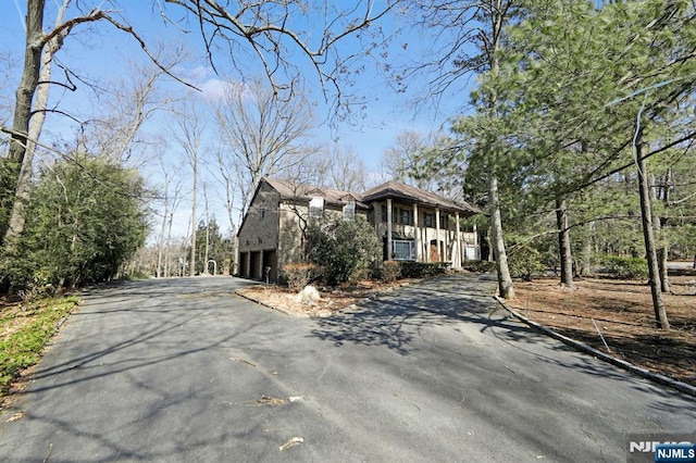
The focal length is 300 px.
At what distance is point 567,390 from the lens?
13.3 feet

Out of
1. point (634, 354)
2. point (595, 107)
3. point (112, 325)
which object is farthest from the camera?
point (112, 325)

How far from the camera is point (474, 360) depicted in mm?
5191

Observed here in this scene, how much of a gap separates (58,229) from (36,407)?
30.4 ft

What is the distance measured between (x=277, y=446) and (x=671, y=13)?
681cm

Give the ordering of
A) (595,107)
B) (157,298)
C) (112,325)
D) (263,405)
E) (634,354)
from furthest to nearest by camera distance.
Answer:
1. (157,298)
2. (112,325)
3. (634,354)
4. (595,107)
5. (263,405)

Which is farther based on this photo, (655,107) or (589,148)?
(589,148)

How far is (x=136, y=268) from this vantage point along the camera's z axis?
28.8m

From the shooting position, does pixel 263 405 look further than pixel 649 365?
No

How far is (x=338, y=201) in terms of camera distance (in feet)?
65.6

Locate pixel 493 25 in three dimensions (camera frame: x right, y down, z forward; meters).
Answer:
(4.99, -7.08, 10.34)

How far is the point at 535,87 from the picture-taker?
4.41 metres

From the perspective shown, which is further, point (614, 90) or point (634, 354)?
point (634, 354)

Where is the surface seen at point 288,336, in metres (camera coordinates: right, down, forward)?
(-1.31, 2.32, 6.65)

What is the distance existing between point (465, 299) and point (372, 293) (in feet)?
11.4

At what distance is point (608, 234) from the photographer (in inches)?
496

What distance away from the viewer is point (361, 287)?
46.6 ft

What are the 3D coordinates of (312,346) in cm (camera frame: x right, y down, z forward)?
(-70, 227, 596)

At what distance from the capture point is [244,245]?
23484 millimetres

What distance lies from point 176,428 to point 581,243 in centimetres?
1943

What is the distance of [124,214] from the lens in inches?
568

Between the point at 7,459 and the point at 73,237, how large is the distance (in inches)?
435

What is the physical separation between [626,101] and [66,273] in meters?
16.5
